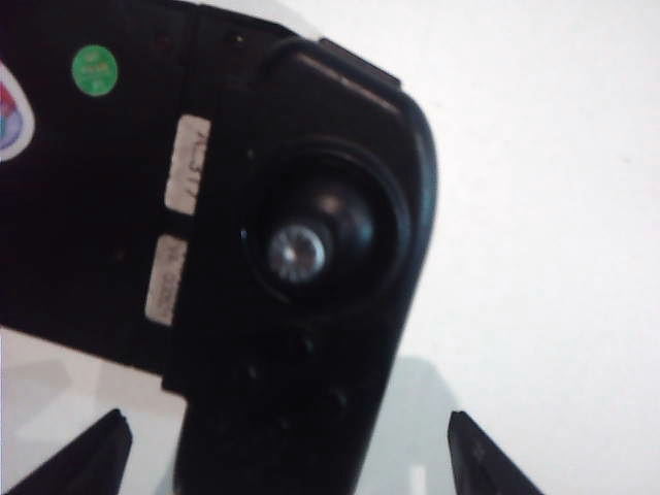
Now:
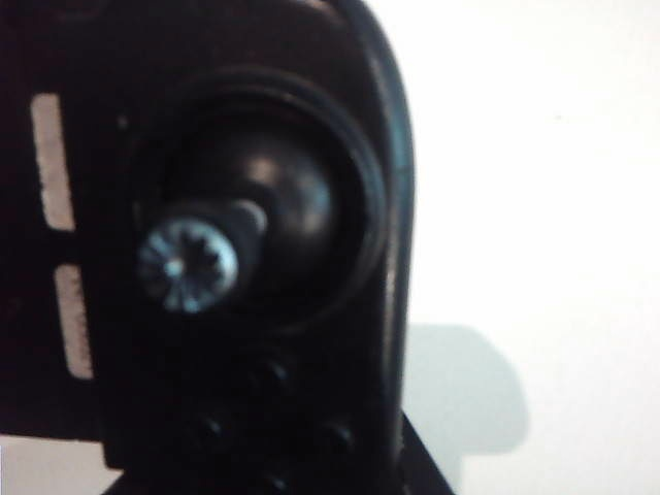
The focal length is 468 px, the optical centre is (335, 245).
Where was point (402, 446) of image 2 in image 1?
on the gripper
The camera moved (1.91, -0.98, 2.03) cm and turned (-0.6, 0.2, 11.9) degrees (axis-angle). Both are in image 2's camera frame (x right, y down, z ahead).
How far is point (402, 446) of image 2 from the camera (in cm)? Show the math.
Same point in image 1: it moves with the camera, so can't triangulate
Depth by eye ≈ 8.4 cm
